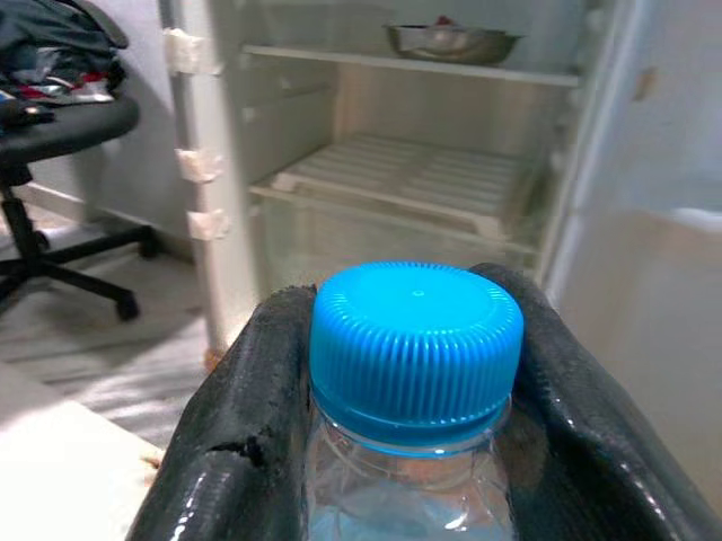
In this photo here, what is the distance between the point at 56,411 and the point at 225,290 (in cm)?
49.8

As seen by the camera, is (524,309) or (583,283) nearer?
(524,309)

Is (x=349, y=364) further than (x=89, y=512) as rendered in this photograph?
No

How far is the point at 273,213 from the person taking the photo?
640 mm

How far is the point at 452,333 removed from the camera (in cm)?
6.1

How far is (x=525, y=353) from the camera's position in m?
0.07

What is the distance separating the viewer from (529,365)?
66 mm

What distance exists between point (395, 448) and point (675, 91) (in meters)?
0.26

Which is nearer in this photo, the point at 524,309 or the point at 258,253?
the point at 524,309

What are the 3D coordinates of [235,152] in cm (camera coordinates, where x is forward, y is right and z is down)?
(59.0, -16.1, -14.7)

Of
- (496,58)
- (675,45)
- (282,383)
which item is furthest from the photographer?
(496,58)

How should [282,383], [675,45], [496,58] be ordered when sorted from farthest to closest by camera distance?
1. [496,58]
2. [675,45]
3. [282,383]

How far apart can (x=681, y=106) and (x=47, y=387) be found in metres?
1.09

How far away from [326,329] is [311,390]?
11 mm

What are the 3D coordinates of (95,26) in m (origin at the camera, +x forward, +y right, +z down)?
(0.988, -0.577, -0.524)

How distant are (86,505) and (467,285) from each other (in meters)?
0.86

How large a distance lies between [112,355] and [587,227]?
101.5 centimetres

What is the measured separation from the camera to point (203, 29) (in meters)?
0.50

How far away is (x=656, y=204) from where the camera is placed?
24.2 centimetres

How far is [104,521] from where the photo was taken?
691 mm

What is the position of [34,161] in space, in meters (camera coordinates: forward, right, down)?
(0.843, -0.606, -0.194)

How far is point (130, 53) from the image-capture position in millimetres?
1080

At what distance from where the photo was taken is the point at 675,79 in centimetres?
22.9
